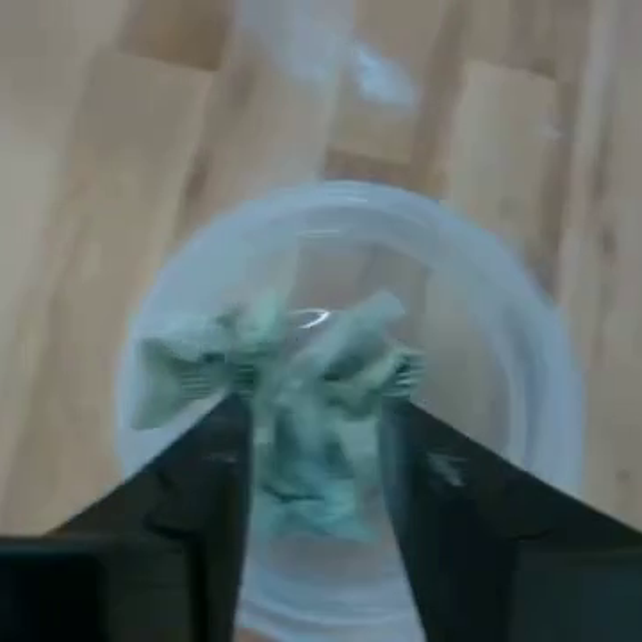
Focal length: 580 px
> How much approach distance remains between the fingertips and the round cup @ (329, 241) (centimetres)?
9.7cm.
